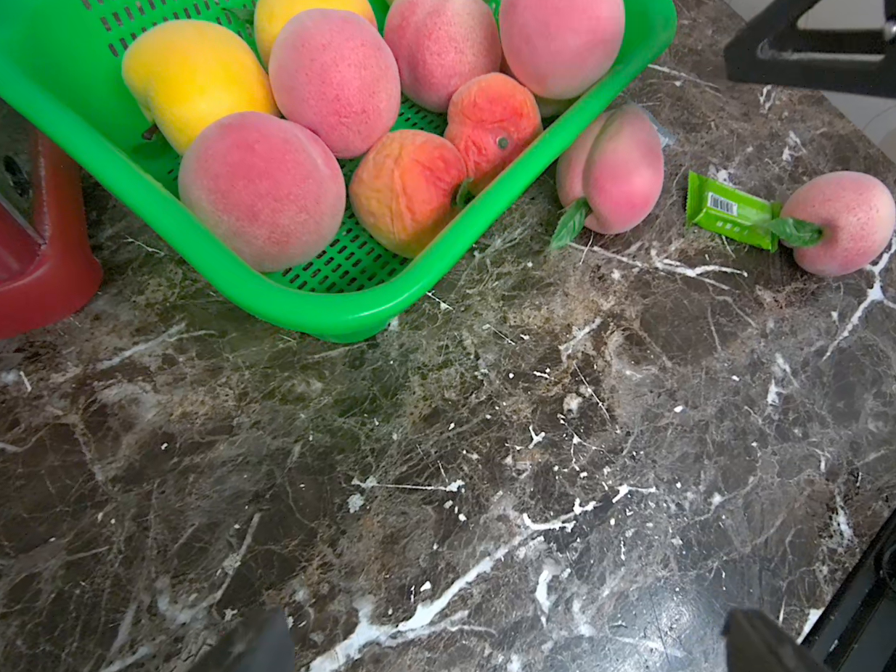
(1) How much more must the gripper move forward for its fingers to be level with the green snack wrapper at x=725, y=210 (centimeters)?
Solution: about 34.7 centimeters
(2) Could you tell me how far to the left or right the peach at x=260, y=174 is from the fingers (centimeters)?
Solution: 12.0 centimeters to the left
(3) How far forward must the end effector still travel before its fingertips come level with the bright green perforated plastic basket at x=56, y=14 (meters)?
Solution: about 0.242 meters
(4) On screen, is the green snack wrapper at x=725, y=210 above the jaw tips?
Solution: yep
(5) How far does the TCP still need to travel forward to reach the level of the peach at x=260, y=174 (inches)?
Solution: about 7.5 inches
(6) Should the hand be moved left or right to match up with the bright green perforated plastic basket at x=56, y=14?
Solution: left
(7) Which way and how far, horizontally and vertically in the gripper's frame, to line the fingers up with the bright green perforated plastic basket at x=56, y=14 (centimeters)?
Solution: 23.5 centimeters to the left, then 12.1 centimeters up
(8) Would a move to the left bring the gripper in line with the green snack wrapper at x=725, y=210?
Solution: nope
